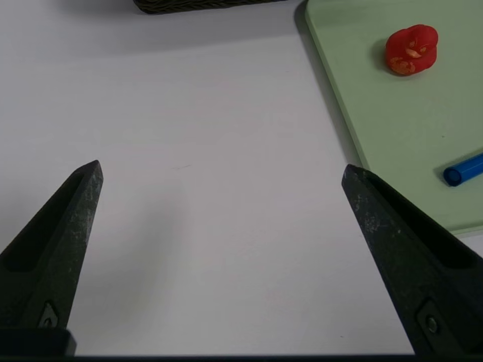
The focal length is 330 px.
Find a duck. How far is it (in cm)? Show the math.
Location: (411, 49)
Edges: (411, 26), (411, 74)
Span in pixels = 74 - 26 = 48 px
Real span ≈ 4.2 cm
Depth = focal length × real span / span in pixels = 330 × 4.2 / 48 = 28.9 cm
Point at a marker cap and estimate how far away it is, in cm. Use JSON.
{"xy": [470, 169], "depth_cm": 26.2}
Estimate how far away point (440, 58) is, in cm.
32.4
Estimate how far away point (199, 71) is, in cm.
31.1
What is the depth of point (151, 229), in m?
0.253
